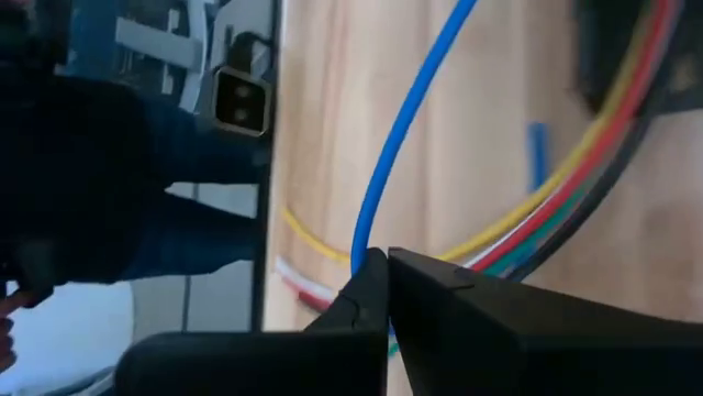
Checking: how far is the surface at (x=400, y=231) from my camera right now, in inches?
That's 7.9 in.
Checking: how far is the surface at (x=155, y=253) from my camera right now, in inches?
That's 26.2 in.
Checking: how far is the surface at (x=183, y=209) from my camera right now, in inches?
That's 28.1 in.
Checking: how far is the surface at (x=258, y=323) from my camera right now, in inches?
That's 11.1 in.
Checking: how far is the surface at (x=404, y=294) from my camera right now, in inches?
That's 3.3 in.
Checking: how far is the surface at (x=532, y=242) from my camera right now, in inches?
That's 6.1 in.
